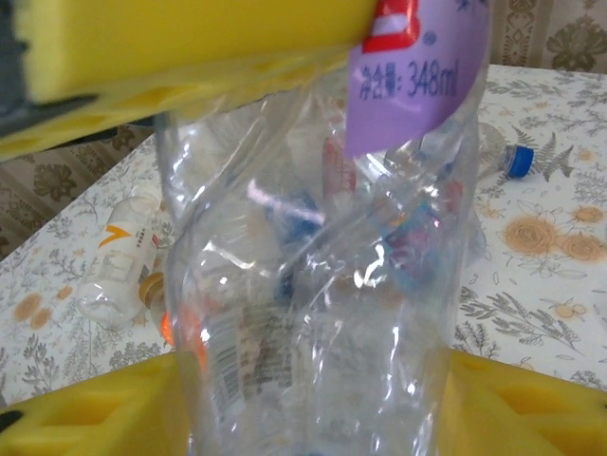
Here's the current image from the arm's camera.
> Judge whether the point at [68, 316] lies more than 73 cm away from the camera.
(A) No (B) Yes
A
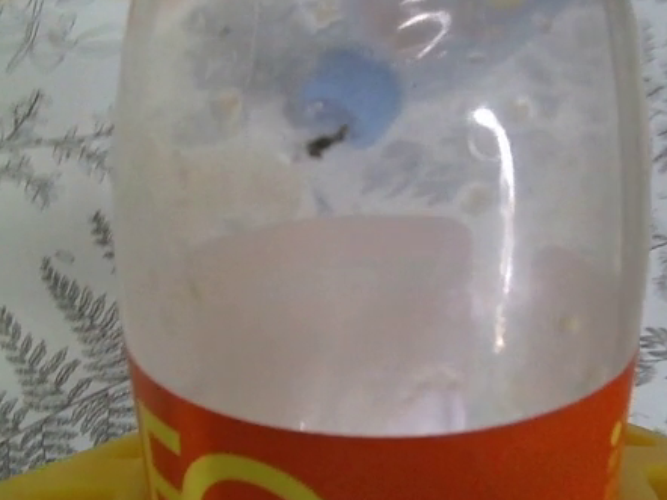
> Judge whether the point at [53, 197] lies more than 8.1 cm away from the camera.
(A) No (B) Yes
B
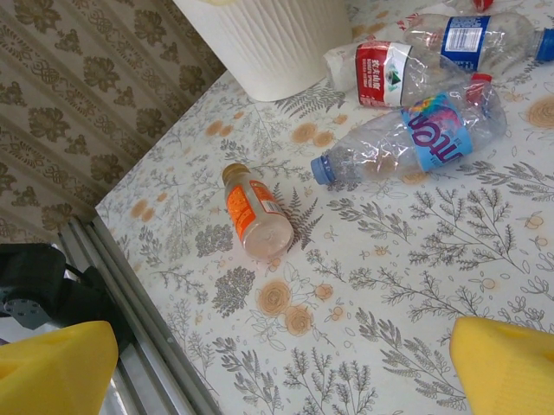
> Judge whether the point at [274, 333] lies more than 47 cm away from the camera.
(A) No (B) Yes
A
